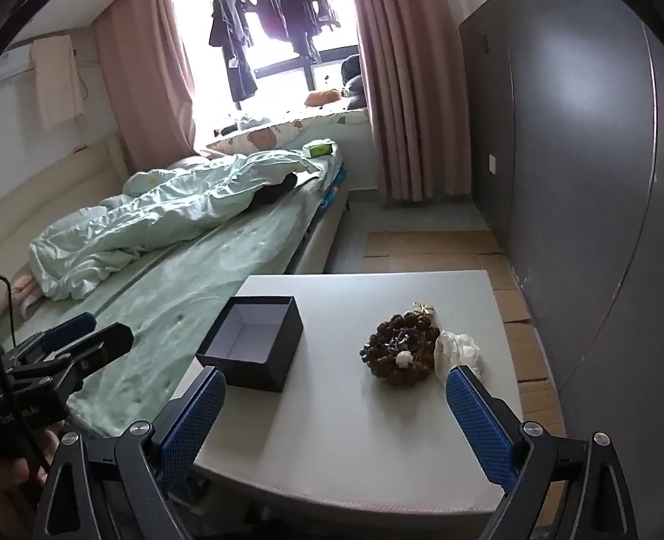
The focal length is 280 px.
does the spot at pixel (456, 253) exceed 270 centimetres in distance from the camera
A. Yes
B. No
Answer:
B
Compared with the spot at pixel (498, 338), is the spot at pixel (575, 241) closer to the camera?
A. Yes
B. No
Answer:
B
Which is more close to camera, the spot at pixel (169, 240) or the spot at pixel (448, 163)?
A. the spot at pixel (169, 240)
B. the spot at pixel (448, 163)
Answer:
A
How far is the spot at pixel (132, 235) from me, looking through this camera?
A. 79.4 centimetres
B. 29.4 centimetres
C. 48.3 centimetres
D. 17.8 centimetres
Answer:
A
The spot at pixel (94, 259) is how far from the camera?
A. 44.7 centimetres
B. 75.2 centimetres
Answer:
B
